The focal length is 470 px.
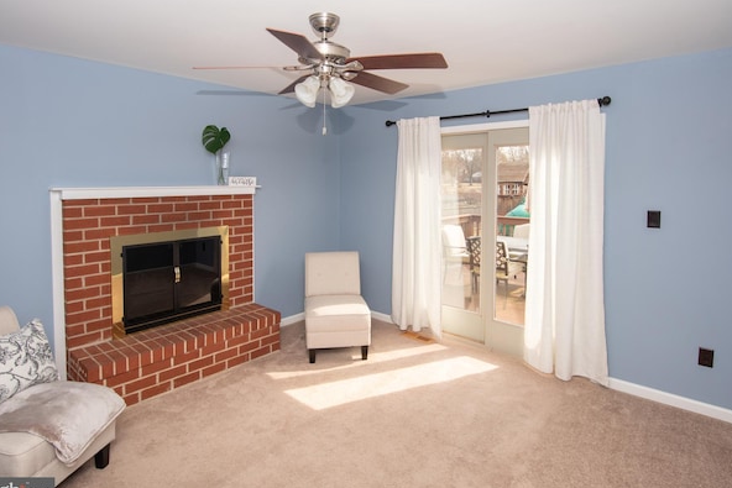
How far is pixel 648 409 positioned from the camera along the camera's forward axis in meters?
3.18

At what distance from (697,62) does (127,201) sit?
13.2 ft

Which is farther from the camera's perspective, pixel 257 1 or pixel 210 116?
pixel 210 116

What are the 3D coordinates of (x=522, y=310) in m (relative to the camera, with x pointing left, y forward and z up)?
(-1.34, 4.06, -0.57)

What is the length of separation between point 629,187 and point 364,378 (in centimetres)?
238

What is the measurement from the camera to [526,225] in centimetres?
394

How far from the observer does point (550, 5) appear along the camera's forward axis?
224 cm

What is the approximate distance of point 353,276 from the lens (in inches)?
179

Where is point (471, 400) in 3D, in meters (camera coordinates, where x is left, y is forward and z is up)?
(-0.74, 3.29, -1.09)

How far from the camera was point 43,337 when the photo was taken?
2602mm

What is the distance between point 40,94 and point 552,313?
394 cm

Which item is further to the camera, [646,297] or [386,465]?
[646,297]

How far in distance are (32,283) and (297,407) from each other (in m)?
1.95

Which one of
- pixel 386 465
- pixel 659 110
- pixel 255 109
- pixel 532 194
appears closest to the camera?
pixel 386 465

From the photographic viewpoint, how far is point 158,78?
3.67m

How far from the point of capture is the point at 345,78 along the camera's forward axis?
7.38ft

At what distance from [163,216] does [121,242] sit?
380 mm

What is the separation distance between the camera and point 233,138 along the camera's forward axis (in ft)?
14.0

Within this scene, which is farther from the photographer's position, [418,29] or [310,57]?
[418,29]

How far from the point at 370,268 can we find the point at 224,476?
299 centimetres

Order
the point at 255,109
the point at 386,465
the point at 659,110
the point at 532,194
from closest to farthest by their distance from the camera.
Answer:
the point at 386,465
the point at 659,110
the point at 532,194
the point at 255,109

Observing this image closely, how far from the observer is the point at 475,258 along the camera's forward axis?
4.30m

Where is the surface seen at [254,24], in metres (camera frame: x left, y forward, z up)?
(0.60, 2.51, 1.17)
